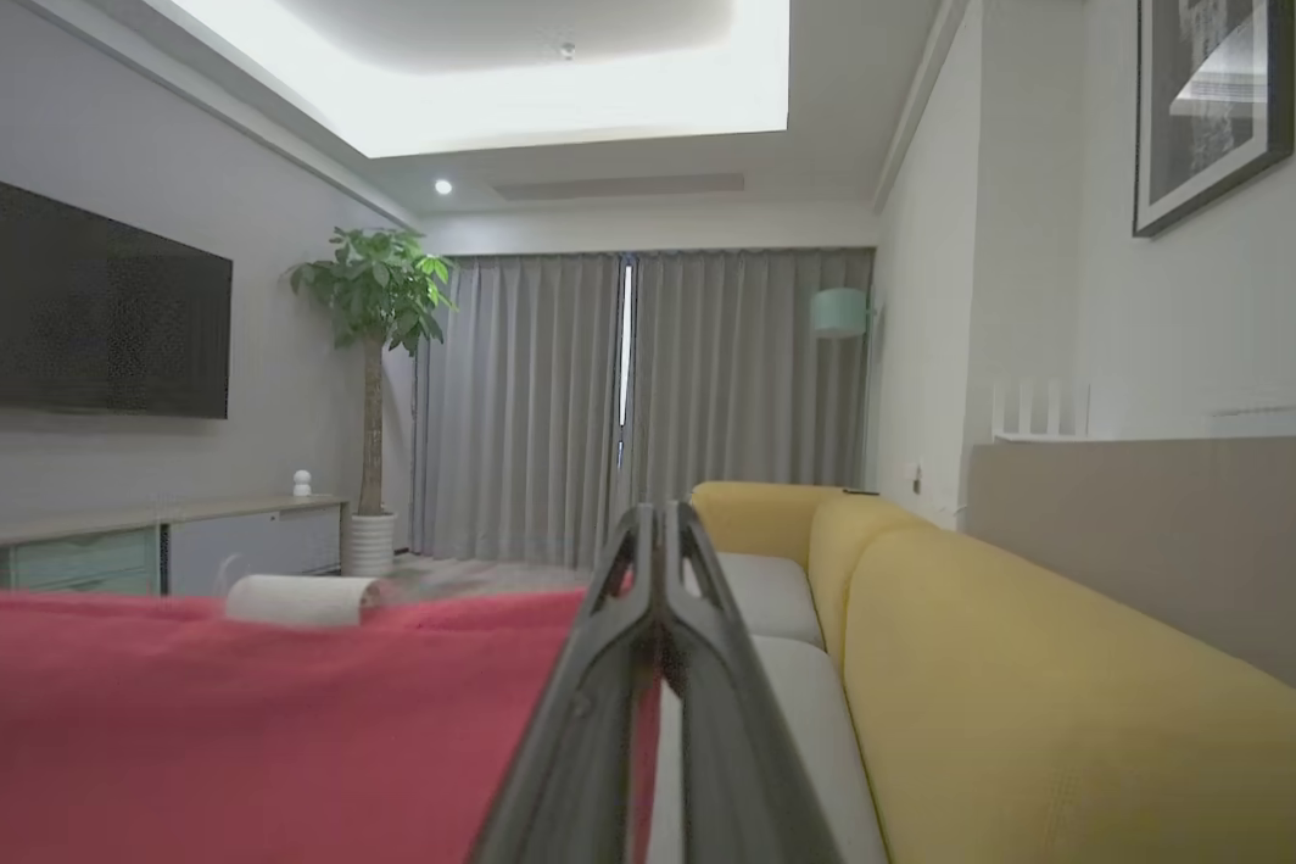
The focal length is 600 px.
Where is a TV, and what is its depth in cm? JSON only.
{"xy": [44, 302], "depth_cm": 188.1}
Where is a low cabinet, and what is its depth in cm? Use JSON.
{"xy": [117, 541], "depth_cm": 194.6}
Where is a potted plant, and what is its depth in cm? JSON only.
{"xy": [373, 293], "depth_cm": 309.7}
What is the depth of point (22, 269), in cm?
181.0
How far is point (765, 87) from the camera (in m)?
2.644
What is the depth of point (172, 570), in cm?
211.1
